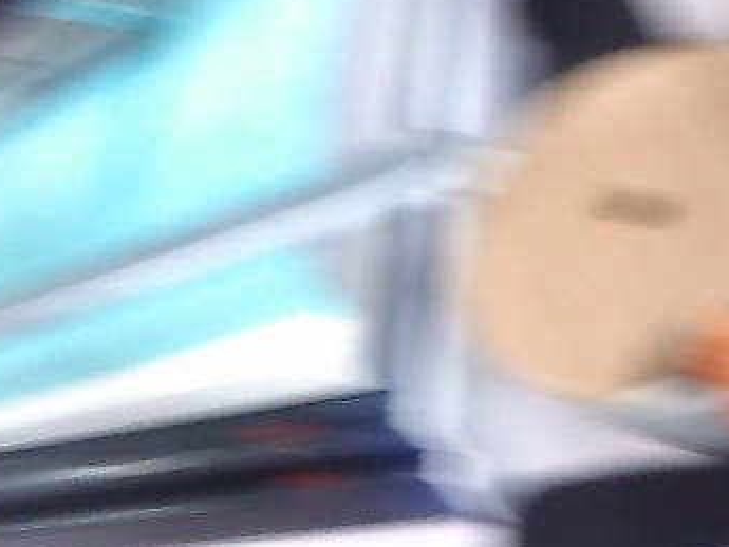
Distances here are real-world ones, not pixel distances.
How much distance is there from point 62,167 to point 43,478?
12.9 cm

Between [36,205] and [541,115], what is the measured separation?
8.44 inches

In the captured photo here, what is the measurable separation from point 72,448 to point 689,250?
0.842ft

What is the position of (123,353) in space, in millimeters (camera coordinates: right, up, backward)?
(-85, -28, -333)

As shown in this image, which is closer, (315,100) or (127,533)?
(315,100)

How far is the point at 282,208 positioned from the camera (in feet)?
0.97

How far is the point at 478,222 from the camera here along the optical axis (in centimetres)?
27.8

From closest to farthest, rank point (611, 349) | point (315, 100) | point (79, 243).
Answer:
1. point (611, 349)
2. point (315, 100)
3. point (79, 243)

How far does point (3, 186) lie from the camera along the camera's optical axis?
415 mm

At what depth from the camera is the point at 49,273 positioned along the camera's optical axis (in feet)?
1.18

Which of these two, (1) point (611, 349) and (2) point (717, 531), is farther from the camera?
(2) point (717, 531)

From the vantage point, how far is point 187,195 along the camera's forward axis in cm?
33.2

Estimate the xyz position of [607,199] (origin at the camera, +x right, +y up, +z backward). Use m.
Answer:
(0.064, 0.019, -0.257)

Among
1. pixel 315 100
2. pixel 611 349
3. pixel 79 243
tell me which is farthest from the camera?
pixel 79 243

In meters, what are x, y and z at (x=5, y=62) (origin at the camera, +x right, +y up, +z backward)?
(-0.174, 0.102, -0.464)

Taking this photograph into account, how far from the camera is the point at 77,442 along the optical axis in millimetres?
381

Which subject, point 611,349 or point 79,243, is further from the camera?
point 79,243

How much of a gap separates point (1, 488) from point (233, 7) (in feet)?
0.73

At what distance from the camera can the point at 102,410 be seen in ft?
1.17

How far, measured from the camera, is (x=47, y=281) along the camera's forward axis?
1.159 ft

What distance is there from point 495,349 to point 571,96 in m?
0.08

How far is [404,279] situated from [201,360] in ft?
0.25

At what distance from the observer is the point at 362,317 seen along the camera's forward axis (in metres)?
0.32
